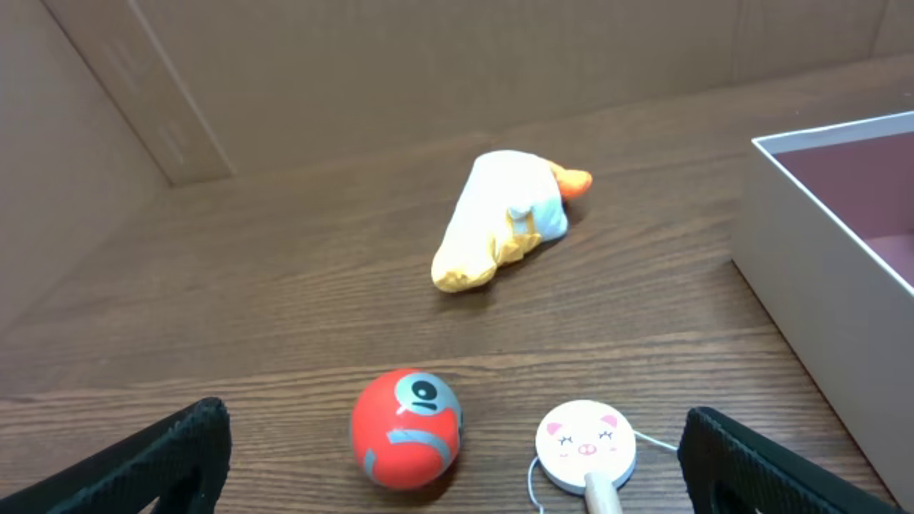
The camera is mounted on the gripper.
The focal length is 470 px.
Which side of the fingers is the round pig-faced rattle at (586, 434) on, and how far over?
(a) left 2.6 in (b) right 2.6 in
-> b
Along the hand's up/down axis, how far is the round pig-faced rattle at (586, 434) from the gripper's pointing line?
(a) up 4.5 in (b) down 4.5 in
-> b
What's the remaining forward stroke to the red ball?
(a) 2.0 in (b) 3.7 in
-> b
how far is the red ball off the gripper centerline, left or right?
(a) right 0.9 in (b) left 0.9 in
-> b
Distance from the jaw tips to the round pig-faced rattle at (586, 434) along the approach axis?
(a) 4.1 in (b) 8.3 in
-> a
